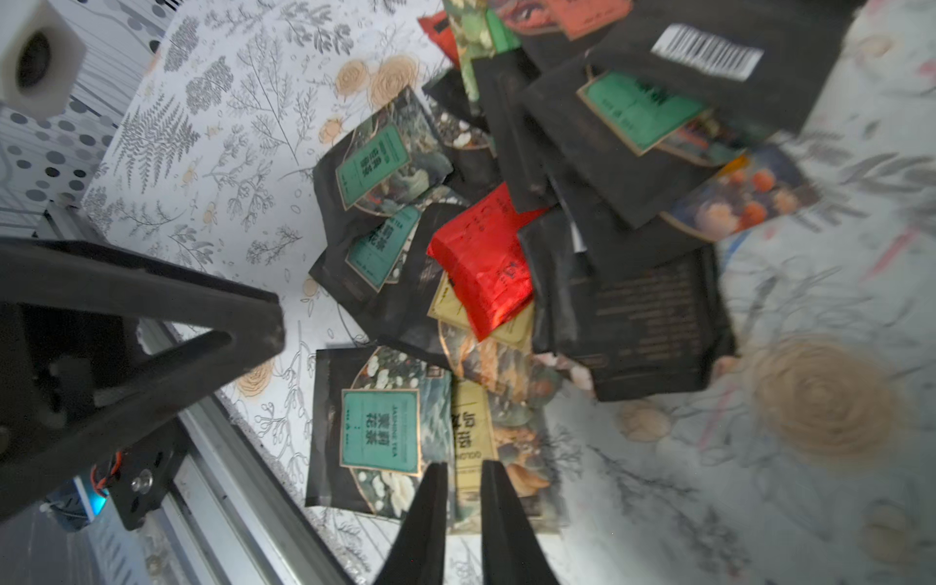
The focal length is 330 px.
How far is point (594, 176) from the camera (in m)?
0.126
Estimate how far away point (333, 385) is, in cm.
19.2
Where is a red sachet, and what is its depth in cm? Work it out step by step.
Location: (476, 248)
Endpoints: (466, 210), (530, 299)
Size in the image = sqrt((530 - 466)**2 + (299 - 210)**2) = 110 px
Real size ~ 5.0 cm
Distance = focal length * real size / size in the image = 330 * 5.0 / 110 = 15.0 cm
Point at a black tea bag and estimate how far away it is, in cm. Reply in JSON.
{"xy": [746, 55], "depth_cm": 12.3}
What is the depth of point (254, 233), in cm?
24.9
